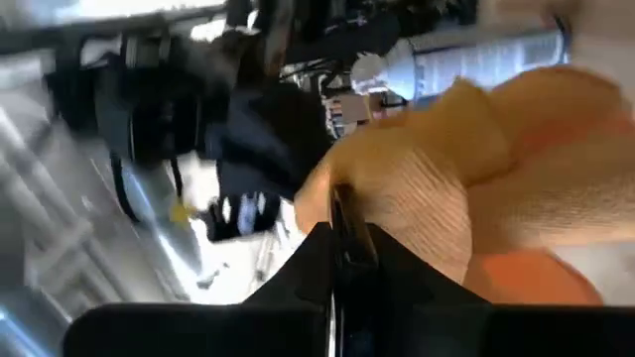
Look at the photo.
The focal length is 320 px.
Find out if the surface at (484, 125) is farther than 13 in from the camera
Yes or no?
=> no
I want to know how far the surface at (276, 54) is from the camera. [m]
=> 0.186 m
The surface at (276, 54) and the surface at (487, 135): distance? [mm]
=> 121 mm
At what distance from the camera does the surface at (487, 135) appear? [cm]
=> 13.6 cm
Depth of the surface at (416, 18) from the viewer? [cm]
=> 52.1 cm
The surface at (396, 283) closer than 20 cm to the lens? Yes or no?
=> yes
